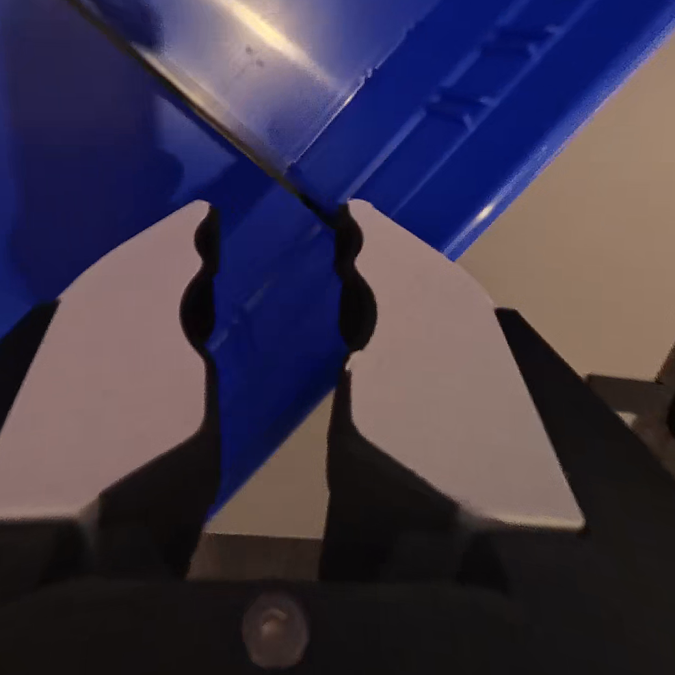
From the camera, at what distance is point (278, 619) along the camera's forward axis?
0.183 ft

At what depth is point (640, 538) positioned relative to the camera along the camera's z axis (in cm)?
6.9

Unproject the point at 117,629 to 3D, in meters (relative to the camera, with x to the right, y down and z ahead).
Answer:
(-0.020, 0.025, 0.052)

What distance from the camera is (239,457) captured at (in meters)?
0.17

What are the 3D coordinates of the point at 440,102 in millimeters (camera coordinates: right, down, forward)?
(29, -70, 156)

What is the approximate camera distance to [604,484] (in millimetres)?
74

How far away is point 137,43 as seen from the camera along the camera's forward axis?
0.562 ft

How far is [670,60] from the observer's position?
226mm

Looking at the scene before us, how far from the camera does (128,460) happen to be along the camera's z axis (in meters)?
0.07

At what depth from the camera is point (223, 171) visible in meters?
0.20

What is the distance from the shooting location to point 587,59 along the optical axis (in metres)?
0.12
